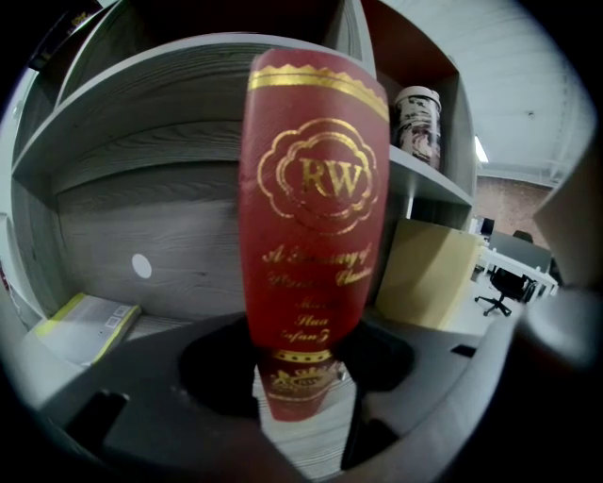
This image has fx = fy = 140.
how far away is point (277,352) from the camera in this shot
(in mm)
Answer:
63 millimeters
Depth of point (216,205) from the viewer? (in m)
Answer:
0.183 meters
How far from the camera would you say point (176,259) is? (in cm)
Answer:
18.8 centimeters
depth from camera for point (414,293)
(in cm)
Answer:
21.0 centimeters
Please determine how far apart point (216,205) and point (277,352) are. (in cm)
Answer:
19.6 centimeters
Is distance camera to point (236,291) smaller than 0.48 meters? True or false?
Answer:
True
